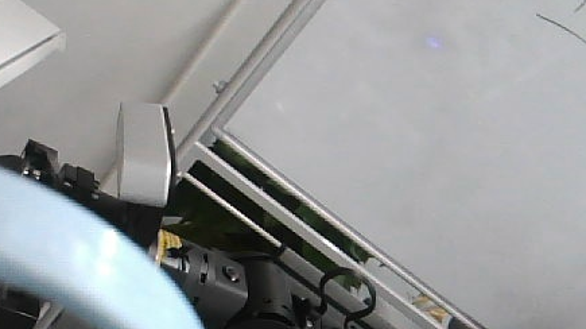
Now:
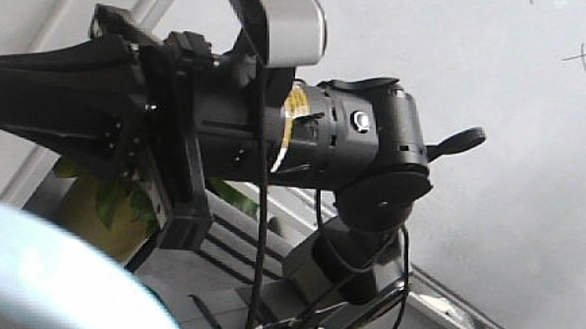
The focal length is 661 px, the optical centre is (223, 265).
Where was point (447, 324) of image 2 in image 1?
out of view
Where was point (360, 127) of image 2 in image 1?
moved
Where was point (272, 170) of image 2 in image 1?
moved
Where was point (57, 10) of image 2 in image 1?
[171, 85]
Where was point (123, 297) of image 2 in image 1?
moved
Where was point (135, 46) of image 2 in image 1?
moved
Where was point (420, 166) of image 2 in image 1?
moved
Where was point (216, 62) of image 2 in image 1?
moved
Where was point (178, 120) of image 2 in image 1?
moved
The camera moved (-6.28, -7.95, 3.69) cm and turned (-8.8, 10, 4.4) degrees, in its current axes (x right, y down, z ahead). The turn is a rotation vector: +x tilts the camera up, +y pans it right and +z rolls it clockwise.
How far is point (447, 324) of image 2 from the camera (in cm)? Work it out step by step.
Match in image 1: out of view, so can't triangulate
Depth by eye ≈ 120.5 cm
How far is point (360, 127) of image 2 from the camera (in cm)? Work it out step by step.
Match in image 1: it moved, so can't triangulate
Depth by eye ≈ 39.2 cm
